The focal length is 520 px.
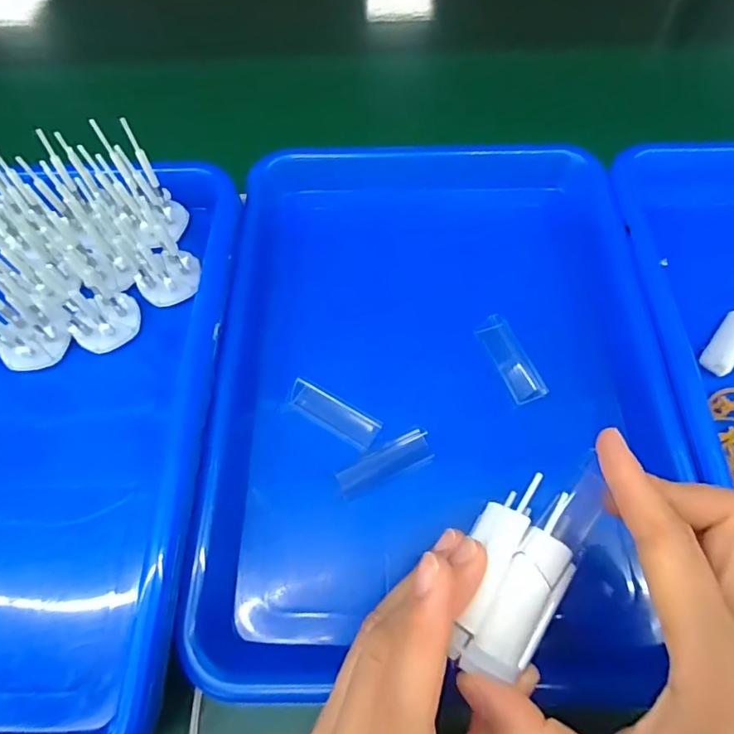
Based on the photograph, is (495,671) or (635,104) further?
(635,104)

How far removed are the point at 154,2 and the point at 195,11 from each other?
11.3 centimetres

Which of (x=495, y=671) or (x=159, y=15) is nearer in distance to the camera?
(x=495, y=671)

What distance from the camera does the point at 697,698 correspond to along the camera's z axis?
155 mm

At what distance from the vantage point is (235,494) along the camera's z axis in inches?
10.99

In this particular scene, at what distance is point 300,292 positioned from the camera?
0.344 metres

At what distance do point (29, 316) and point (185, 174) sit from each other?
0.416ft

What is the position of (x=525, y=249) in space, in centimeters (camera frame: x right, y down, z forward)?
(10.8, -8.0, 35.0)

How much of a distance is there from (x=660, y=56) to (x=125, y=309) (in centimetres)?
126.7

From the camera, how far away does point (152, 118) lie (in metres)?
1.592

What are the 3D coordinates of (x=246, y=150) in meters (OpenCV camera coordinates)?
(-0.428, -0.770, 1.820)

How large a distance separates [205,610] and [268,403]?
0.112 metres

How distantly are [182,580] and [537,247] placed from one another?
0.943ft

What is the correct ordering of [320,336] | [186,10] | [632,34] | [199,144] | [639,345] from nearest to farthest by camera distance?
[639,345] < [320,336] < [632,34] < [186,10] < [199,144]

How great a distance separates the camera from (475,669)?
0.183 m

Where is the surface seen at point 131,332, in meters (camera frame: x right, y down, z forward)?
(-0.140, -0.021, 0.311)

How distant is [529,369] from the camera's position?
0.311 meters

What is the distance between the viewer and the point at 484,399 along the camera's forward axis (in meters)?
0.311

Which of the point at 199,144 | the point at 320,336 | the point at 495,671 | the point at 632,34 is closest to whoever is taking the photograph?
the point at 495,671

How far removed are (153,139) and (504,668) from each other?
1.870 m

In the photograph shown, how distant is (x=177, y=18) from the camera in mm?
1516

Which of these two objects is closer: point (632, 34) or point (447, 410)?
point (447, 410)

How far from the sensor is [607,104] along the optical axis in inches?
46.21
